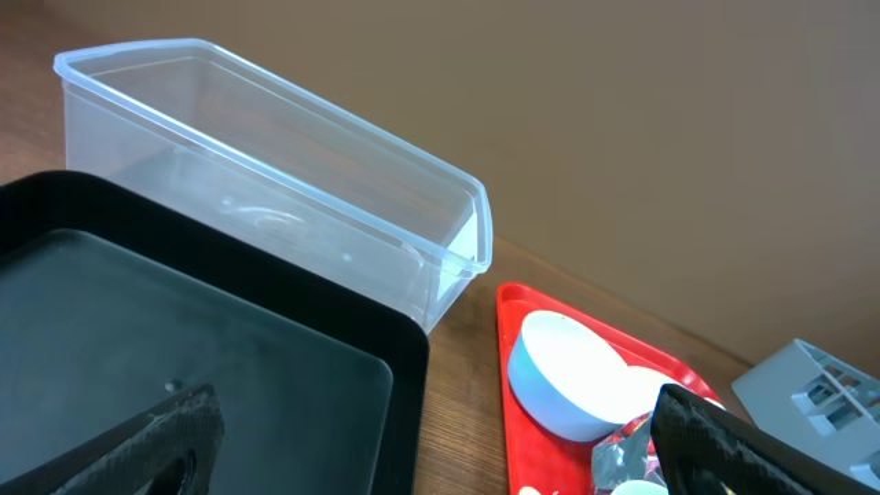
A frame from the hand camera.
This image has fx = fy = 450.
Aiming the tool tip at the red tray seen at (547, 461) without moving forward requires 8.0 cm to the right and 21.7 cm down.
The black tray seen at (147, 304) is located 25.9 cm from the end effector's fingertips.
